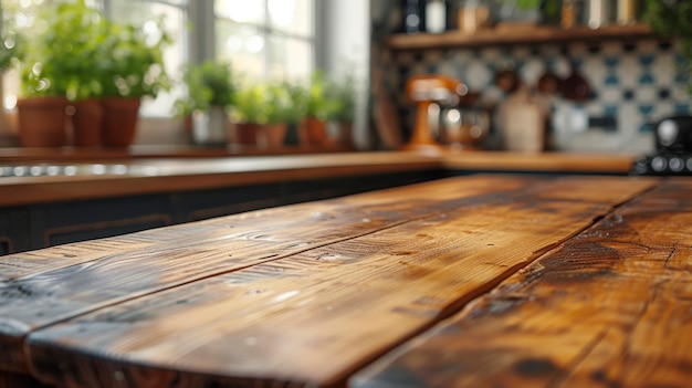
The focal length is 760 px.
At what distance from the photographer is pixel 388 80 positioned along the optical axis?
391 cm

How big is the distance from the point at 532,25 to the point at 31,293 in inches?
125

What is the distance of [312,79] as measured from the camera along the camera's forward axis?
3.57m

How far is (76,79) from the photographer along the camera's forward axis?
2.26m

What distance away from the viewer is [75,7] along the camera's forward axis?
2250mm

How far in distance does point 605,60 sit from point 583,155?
0.61 meters

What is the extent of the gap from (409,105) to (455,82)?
18.1 inches

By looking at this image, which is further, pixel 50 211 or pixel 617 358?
pixel 50 211

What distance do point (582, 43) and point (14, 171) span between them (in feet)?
8.81

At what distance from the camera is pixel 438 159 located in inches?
122

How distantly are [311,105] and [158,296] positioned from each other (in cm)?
285

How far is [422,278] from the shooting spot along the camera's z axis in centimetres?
66

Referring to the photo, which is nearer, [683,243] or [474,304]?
[474,304]

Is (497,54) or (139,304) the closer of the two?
(139,304)

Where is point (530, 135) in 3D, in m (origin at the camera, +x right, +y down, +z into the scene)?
(0.87, -0.28, 3.62)

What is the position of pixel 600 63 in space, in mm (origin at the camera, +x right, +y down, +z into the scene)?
(1187, -608, 3553)

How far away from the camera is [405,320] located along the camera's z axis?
522 mm

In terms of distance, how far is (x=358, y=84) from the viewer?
376cm

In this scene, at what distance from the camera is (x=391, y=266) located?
2.35 ft

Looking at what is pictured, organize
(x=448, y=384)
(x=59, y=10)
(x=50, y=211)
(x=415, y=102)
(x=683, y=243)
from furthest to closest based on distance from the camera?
(x=415, y=102) → (x=59, y=10) → (x=50, y=211) → (x=683, y=243) → (x=448, y=384)

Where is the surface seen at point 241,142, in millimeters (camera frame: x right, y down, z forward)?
(-415, -206, 3029)

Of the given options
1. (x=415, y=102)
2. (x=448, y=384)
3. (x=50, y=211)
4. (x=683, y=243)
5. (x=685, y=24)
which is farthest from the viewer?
(x=415, y=102)

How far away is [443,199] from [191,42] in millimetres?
1868
